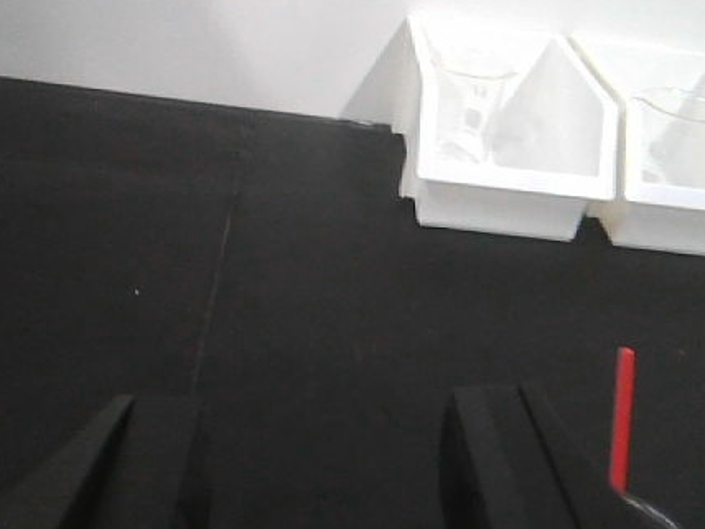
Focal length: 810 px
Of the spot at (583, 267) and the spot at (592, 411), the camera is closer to the spot at (592, 411).
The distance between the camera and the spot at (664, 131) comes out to 67.5 centimeters.
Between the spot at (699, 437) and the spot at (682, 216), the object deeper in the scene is the spot at (682, 216).
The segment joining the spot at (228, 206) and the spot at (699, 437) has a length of 36.6 centimeters.
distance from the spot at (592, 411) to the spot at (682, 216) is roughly 23.0 centimeters
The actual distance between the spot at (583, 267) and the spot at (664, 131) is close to 14.2 centimeters.
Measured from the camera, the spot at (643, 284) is 62.7 centimeters away.
